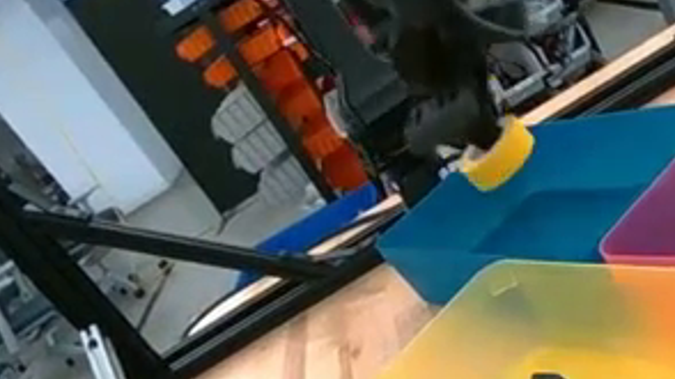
sensor-to-point at (563, 370) distance = 0.45 metres
depth reading for the point at (35, 173) = 5.16 metres
the point at (81, 127) compared to the point at (657, 233), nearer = The point at (657, 233)
